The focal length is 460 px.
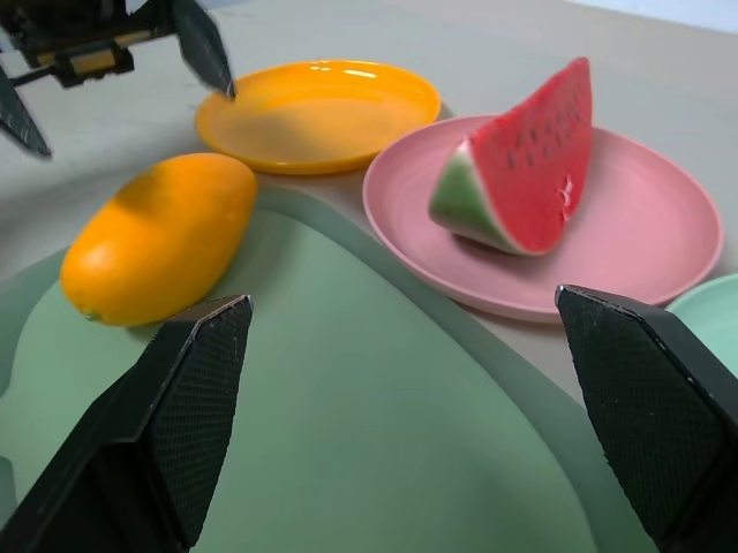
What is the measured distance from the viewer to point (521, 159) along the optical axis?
8.10 inches

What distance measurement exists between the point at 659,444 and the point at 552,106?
196 millimetres

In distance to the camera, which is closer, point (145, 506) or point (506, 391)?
point (145, 506)

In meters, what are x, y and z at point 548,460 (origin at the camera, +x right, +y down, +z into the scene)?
(0.069, 0.069, 0.167)

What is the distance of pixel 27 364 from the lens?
209 millimetres

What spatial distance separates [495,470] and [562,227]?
128mm

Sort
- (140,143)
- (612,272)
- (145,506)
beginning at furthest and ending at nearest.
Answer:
(140,143) > (612,272) > (145,506)

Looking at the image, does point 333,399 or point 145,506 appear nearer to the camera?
point 145,506

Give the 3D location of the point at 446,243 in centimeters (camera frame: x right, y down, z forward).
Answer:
(4.6, -1.8, 25.0)

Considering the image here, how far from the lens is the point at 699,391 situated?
6.1 cm

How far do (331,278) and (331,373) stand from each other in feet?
0.194

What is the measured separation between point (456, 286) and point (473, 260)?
0.112 ft

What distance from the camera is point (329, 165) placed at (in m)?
0.298

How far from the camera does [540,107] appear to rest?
215mm

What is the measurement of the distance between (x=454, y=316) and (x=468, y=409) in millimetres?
49

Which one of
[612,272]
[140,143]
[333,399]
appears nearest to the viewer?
[333,399]

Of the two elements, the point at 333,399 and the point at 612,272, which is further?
the point at 612,272

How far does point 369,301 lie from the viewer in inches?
8.98

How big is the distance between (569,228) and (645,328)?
205 millimetres

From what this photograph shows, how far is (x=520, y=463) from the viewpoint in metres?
0.167

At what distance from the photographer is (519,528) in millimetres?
150

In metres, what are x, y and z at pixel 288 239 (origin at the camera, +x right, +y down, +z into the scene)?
(-0.042, -0.021, 0.262)

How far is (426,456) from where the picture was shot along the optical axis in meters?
0.170
